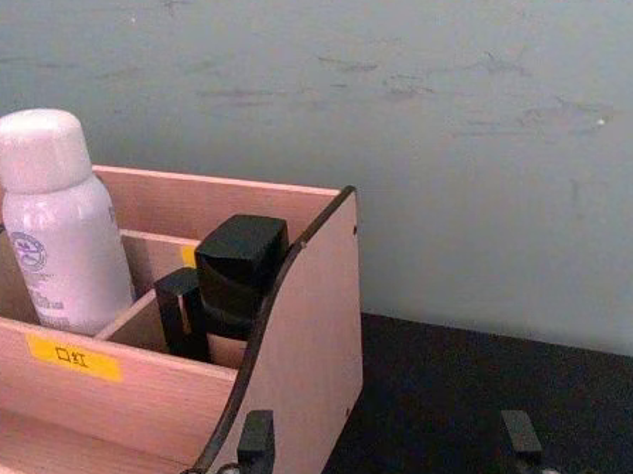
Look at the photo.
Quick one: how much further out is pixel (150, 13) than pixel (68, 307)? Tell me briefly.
I'd say 14.1 cm.

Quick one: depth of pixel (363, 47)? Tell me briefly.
Pixel (363, 47) sits about 35.1 cm away.

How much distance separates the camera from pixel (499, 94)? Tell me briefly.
About 33.1 cm.

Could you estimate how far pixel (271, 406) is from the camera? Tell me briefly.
Pixel (271, 406) sits about 22.7 cm away.

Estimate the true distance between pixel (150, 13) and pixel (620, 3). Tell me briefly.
Looks like 29.9 cm.

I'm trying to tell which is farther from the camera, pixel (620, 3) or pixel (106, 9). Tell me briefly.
The farther one is pixel (106, 9).

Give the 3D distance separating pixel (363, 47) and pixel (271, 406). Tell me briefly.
Best guess: 23.0 cm.

